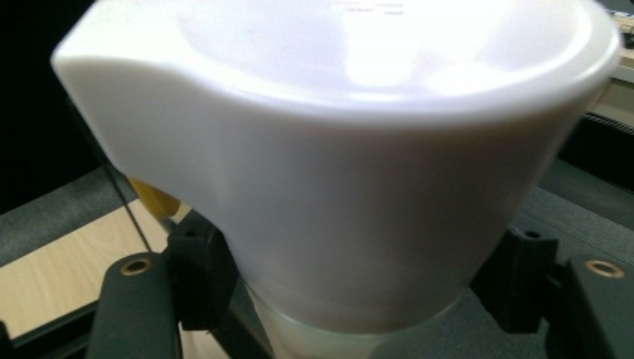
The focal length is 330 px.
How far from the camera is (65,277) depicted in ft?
1.512

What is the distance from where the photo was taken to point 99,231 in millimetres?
524

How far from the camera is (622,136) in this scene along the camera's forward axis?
1.044 meters

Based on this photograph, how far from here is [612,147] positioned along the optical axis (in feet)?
3.544

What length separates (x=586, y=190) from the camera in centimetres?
114.5
